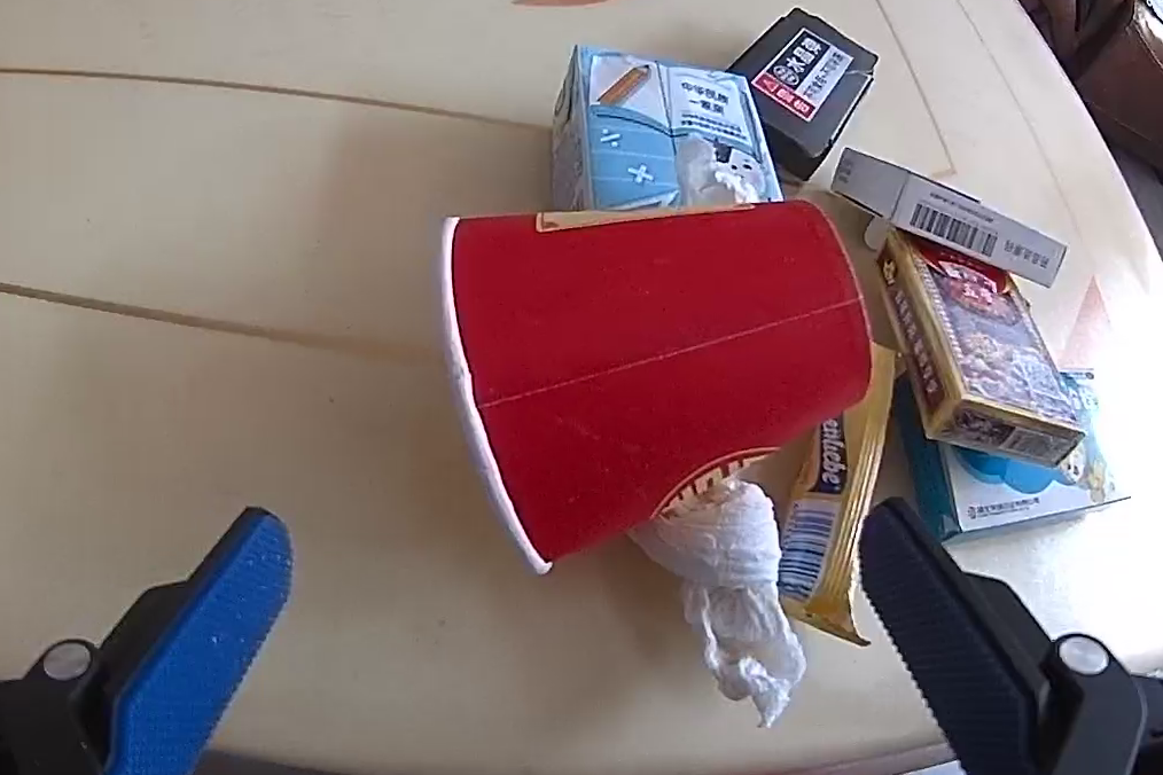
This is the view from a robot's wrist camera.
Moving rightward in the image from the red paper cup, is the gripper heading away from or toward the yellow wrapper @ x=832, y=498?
toward

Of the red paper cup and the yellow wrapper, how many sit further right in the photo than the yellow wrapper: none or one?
none

